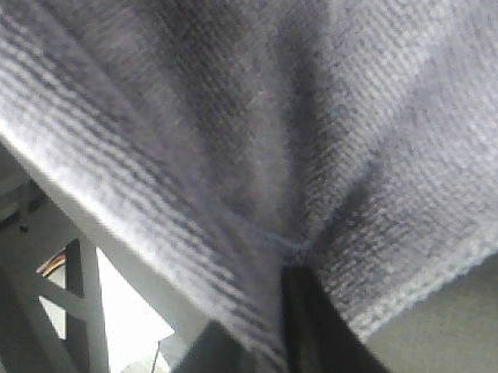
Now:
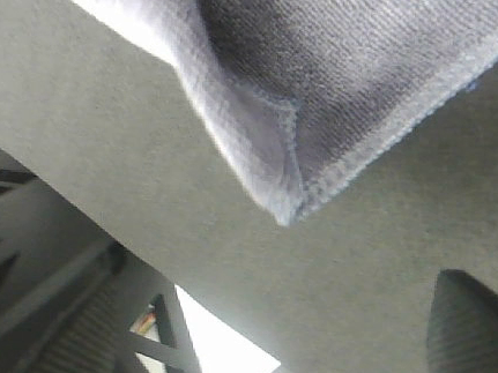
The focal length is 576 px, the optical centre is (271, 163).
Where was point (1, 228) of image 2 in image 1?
out of view
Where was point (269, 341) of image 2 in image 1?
[180, 324]
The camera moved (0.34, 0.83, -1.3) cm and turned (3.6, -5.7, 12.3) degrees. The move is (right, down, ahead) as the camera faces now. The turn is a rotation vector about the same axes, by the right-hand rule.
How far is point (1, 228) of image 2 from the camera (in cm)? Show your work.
In image 1: out of view, so can't triangulate
Depth by eye ≈ 44.1 cm
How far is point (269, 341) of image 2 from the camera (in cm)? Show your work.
In image 1: (180, 324)
Lens distortion: small
Without the rotation = (180, 324) rotated by (-3.6, 5.7, -12.3) degrees = (277, 372)
Parallax in y = 372 - 341 = 31 px
Pixels from centre = 372 - 163 = 209 px
Depth = (focal length · move down - pixels from centre · move ahead) / parallax = (576 · 0.83 - 209 · (-1.3)) / 31 = (478.08 - (-271.7)) / 31 = 749.78 / 31 = 24.2 cm
